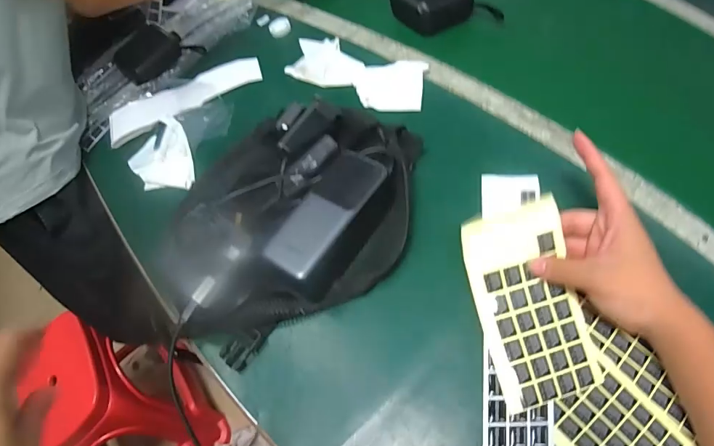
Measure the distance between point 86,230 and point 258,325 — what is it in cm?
35.0

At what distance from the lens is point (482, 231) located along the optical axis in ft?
1.266

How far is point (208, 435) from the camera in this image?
1.012 metres

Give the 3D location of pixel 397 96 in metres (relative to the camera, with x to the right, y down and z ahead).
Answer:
(0.045, -0.151, 0.517)

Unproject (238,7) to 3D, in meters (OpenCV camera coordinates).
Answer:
(-0.218, -0.378, 0.705)

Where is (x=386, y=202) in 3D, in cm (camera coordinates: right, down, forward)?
(2.8, -2.0, 43.4)

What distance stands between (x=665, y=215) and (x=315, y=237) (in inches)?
13.52

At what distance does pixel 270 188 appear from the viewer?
44.9cm

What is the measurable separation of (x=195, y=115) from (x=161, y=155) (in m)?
0.074

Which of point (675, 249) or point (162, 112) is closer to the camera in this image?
point (675, 249)

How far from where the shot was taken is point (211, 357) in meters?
0.392

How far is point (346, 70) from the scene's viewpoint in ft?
1.844

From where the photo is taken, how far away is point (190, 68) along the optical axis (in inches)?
25.43

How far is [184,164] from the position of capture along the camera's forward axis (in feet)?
1.755

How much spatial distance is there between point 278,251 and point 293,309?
5.6 cm

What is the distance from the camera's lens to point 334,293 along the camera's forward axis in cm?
39.9

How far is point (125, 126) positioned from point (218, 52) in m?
0.186

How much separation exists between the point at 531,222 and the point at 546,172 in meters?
0.068

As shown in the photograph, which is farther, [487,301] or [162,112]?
[162,112]

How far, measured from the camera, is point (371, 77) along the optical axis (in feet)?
1.778
